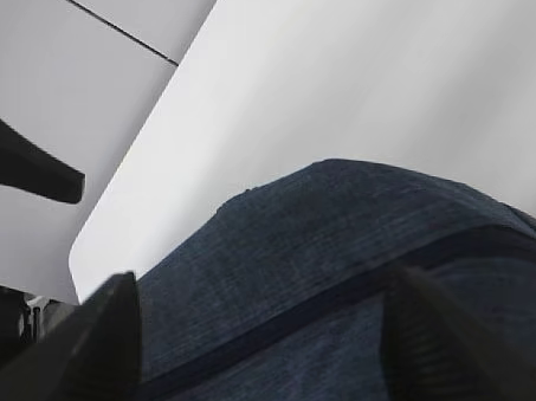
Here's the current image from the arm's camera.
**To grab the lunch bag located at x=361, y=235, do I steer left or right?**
Right

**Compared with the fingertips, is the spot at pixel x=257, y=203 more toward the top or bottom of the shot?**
Top

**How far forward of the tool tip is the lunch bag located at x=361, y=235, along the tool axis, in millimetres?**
67 millimetres

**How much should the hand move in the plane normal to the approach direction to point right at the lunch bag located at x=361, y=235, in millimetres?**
Right 34 millimetres, down 20 millimetres

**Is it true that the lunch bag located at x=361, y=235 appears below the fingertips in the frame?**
No

